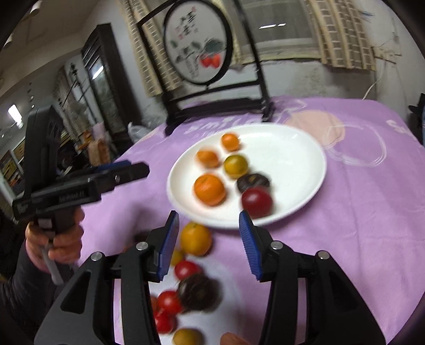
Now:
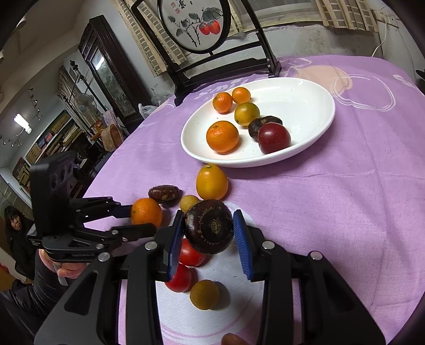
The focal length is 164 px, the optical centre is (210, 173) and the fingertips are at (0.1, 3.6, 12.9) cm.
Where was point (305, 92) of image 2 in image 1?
[297, 146]
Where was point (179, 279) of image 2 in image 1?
[162, 325]
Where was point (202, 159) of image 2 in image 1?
[188, 213]
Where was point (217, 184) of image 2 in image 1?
[200, 244]
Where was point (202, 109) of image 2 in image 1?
[190, 152]
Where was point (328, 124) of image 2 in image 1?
[316, 190]
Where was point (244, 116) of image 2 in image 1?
[233, 169]
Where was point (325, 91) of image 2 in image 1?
[317, 149]
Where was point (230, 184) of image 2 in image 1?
[213, 241]
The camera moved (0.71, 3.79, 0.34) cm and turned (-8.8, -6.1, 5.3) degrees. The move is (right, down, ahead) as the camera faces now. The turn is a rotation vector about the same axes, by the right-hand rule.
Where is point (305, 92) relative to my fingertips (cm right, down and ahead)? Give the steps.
Match in image 1: (297, 146)
Lens distortion: too large to triangulate
Estimated depth ≈ 22.9 cm
Right of the camera ≈ 16.9 cm
Down from the camera ≈ -14.4 cm
Offset = (right, down, depth) - fingertips = (16.9, -14.4, 22.9) - (0.1, 3.6, 12.9) = (16.8, -18.0, 10.0) cm
Would closing now pinch that exact spot? no
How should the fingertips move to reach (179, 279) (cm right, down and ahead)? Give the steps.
Match in image 1: (162, 325)
Lens distortion: too large to triangulate
Estimated depth ≈ 12.1 cm
Right of the camera ≈ -2.8 cm
Down from the camera ≈ 9.4 cm
Offset = (right, down, depth) - fingertips = (-2.8, 9.4, 12.1) - (0.1, 3.6, 12.9) = (-2.9, 5.8, -0.8) cm
Would closing now pinch that exact spot? no
